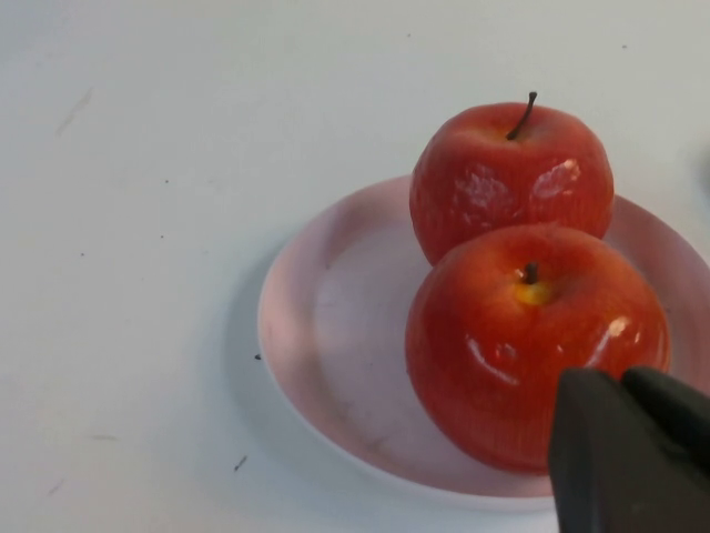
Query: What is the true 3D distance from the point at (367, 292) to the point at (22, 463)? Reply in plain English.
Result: Measured in 3D, the distance from the point at (367, 292) to the point at (22, 463) is 6.1 inches.
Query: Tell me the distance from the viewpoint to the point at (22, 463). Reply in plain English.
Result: The point at (22, 463) has a depth from the camera of 10.2 inches.
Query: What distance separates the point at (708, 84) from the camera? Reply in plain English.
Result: The point at (708, 84) has a depth from the camera of 16.5 inches.
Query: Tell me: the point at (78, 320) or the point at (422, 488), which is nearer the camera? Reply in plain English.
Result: Between the point at (422, 488) and the point at (78, 320), the nearer to the camera turns out to be the point at (422, 488).
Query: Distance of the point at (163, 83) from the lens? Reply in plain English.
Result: The estimated depth of the point at (163, 83) from the camera is 19.3 inches.
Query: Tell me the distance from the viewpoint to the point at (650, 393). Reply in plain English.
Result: Measured from the camera, the point at (650, 393) is 3.9 inches away.
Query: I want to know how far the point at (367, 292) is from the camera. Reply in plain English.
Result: The range from the camera to the point at (367, 292) is 12.1 inches.
